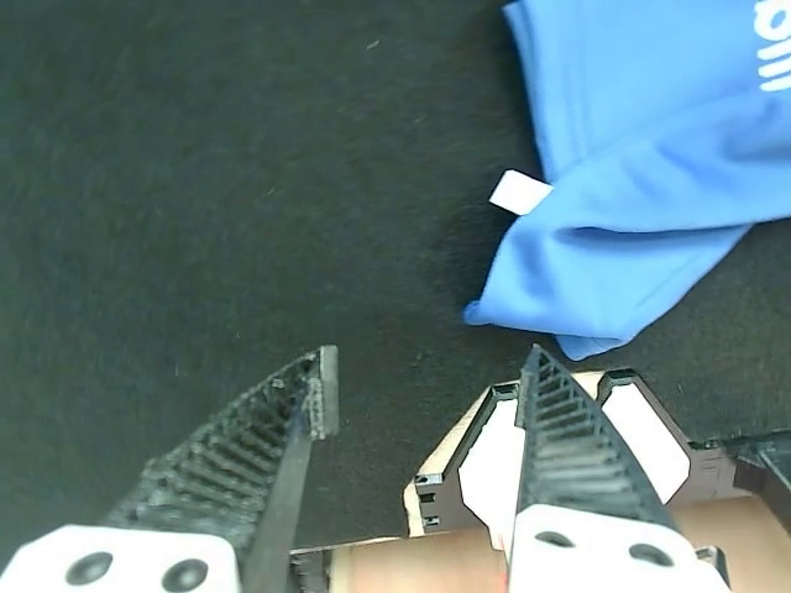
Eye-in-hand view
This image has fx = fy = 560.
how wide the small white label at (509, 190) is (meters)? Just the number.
0.02
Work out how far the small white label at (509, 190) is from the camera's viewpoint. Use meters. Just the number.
0.23
